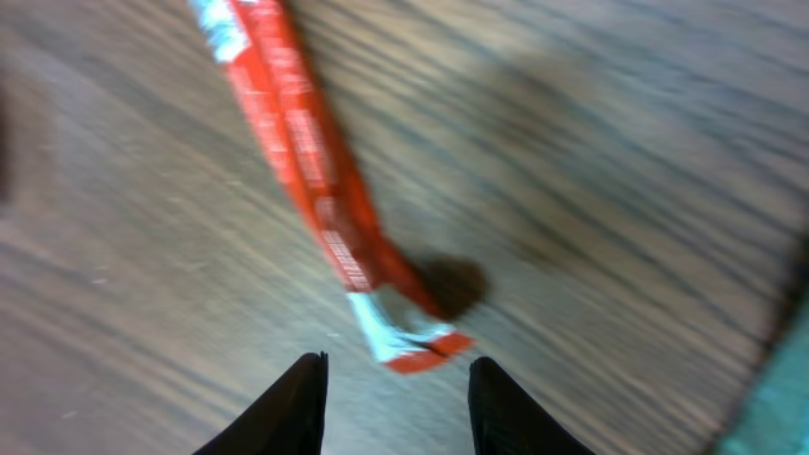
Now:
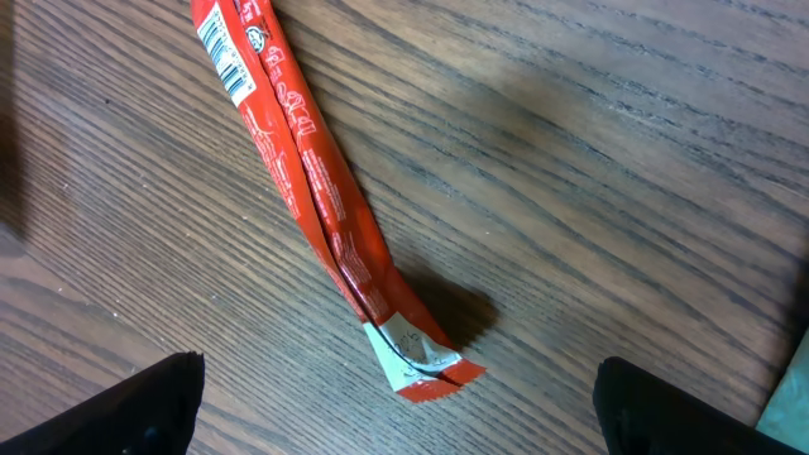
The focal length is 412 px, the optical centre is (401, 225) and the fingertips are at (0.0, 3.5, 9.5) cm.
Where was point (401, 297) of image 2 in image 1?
[391, 267]
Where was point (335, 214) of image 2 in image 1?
[324, 178]
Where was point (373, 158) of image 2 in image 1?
[366, 122]
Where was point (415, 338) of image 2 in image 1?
[404, 307]
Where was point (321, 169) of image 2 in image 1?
[309, 131]
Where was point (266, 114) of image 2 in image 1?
[253, 73]
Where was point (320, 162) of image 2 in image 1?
[307, 123]
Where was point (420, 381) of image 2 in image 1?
[407, 352]
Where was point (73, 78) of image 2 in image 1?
[54, 33]
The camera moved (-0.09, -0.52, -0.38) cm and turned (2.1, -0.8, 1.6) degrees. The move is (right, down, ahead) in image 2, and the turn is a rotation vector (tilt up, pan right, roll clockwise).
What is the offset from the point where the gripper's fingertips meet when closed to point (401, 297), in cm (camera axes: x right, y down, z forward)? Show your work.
Match in image 1: (391, 267)
Lens distortion: small
Without the rotation = (391, 267) rotated by (-2.1, 0.8, -1.6) degrees = (398, 282)
Disparity in y = 282 - 297 = -15 px
Pixels from centre = 282 - 225 = 57 px
Depth = (focal length · move down - pixels from centre · move ahead) / disparity = (412 · (-0.52) - 57 · (-0.38)) / (-15) = (-214.24 - (-21.66)) / (-15) = -192.58 / (-15) = 12.8 cm
Right of the camera = (x - centre x) · depth / focal length = (401 - 401) · 12.8 / 412 = 0.0 cm
Down from the camera = (y - centre y) · depth / focal length = (297 - 225) · 12.8 / 412 = 2.2 cm
Offset = (right, down, depth) - fingertips = (0.0, 2.2, 12.8) - (0.0, 3.5, 9.5) = (0.0, -1.3, 3.3) cm
Is that point where the fingertips would close? no
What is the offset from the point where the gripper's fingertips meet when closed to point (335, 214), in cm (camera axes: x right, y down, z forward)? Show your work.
Match in image 1: (324, 178)
Lens distortion: small
Without the rotation = (324, 178) rotated by (-2.1, 0.8, -1.6) degrees = (329, 195)
Disparity in y = 195 - 214 = -19 px
Pixels from centre = 195 - 225 = -30 px
Depth = (focal length · move down - pixels from centre · move ahead) / disparity = (412 · (-0.52) - (-30) · (-0.38)) / (-19) = (-214.24 - 11.4) / (-19) = -225.64 / (-19) = 11.9 cm
Right of the camera = (x - centre x) · depth / focal length = (335 - 401) · 11.9 / 412 = -1.9 cm
Down from the camera = (y - centre y) · depth / focal length = (214 - 225) · 11.9 / 412 = -0.3 cm
Offset = (right, down, depth) - fingertips = (-1.9, -0.3, 11.9) - (0.0, 3.5, 9.5) = (-1.9, -3.8, 2.4) cm
Is that point where the fingertips would close? no
